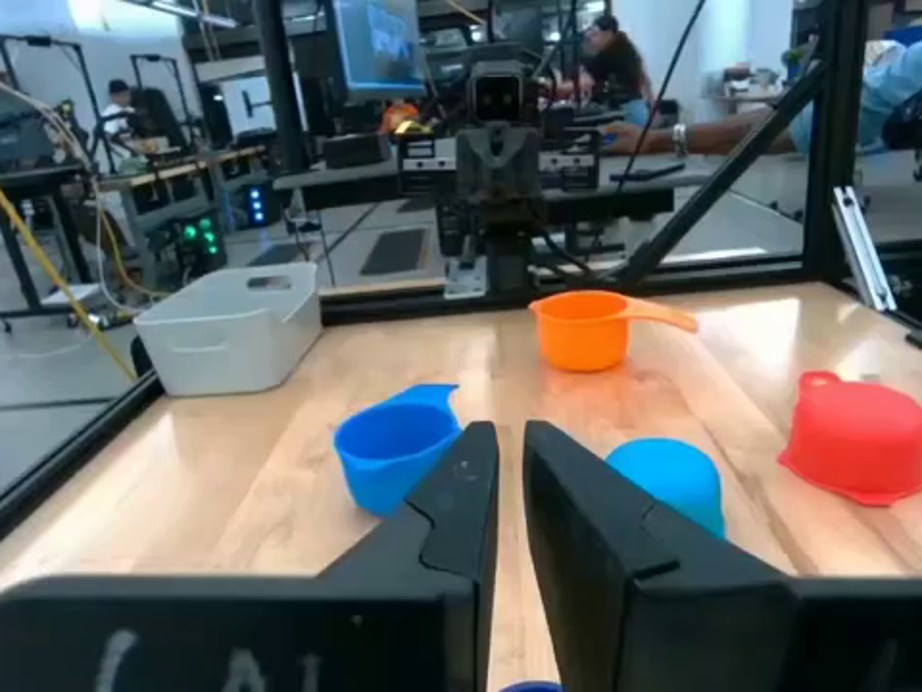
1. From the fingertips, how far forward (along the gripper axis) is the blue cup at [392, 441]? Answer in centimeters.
28.5 cm more.
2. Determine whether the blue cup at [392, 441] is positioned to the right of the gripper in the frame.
No.
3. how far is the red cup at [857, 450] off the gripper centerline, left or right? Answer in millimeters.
Roughly 218 mm to the right for the red cup at [857, 450].
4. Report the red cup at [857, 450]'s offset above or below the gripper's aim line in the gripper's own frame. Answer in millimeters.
In the tool frame, the vertical correction needed to align with the red cup at [857, 450] is 117 mm down.
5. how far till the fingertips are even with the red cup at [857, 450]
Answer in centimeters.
About 21.5 cm.
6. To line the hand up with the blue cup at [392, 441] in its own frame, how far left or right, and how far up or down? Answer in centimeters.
Aligning the claw with the blue cup at [392, 441] in gripper coordinates takes 5.4 cm to the left and 14.9 cm down.
